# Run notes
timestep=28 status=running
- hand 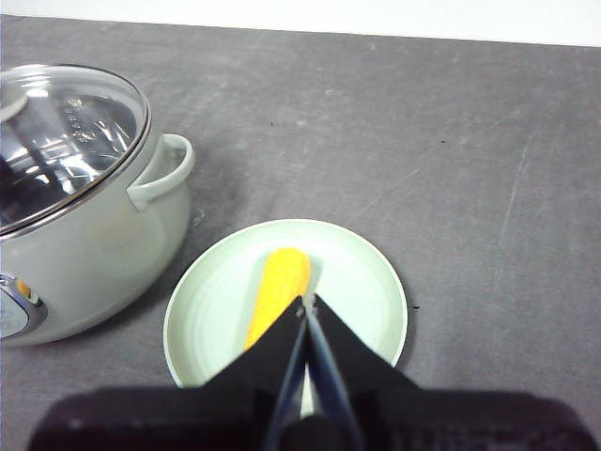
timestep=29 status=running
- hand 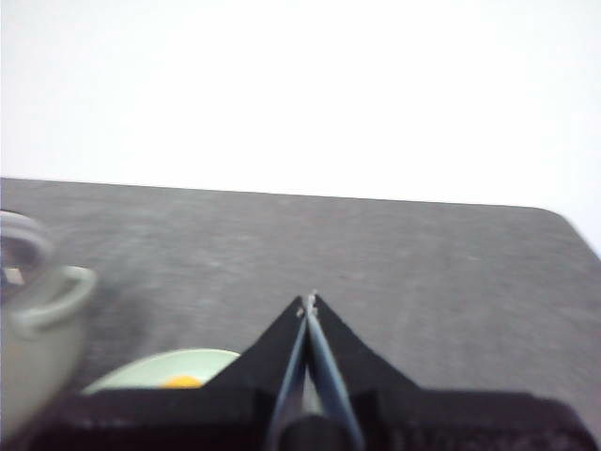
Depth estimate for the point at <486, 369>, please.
Roughly 426 mm.
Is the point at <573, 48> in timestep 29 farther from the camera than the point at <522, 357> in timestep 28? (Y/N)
Y.
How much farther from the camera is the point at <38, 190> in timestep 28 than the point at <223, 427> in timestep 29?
369 mm.
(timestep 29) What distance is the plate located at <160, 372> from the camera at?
Roughly 403 mm.
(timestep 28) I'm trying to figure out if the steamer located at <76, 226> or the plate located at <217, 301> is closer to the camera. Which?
The steamer.
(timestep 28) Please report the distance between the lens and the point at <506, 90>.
Roughly 585 mm.
